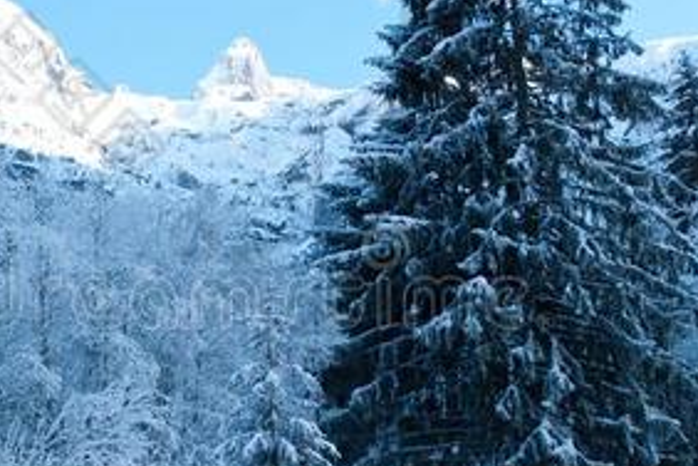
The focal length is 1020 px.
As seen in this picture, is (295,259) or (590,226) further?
(295,259)

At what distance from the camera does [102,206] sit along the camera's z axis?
2563 cm

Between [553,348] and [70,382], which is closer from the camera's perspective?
[553,348]

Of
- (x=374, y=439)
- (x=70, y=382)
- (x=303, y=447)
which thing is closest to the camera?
(x=303, y=447)

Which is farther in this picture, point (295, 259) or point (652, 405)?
point (295, 259)

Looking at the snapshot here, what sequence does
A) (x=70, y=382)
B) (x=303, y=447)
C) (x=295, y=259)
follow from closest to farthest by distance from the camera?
(x=303, y=447) → (x=70, y=382) → (x=295, y=259)

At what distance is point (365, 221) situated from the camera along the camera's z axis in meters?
16.2

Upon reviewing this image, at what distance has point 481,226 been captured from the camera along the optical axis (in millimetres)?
15766

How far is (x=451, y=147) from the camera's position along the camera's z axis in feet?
52.5

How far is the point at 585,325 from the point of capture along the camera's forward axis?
15.6m

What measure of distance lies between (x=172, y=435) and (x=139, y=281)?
5.87m

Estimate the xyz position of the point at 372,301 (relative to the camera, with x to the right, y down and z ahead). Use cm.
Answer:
(38, 114, 1696)

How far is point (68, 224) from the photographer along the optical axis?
24.1 metres

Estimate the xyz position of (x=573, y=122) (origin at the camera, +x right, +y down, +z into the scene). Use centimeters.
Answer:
(348, -171, 1639)

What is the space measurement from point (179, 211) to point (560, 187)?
54.2 feet

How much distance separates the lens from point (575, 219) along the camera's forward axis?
51.6ft

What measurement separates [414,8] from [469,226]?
445 cm

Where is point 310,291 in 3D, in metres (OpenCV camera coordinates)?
(-0.97, 1.47, 25.49)

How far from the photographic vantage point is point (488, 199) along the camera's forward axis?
15791 mm

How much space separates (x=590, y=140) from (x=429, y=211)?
2.76 meters

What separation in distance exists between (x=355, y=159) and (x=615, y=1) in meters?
4.83

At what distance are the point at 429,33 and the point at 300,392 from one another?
632 cm

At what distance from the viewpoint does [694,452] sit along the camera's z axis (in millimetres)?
16745
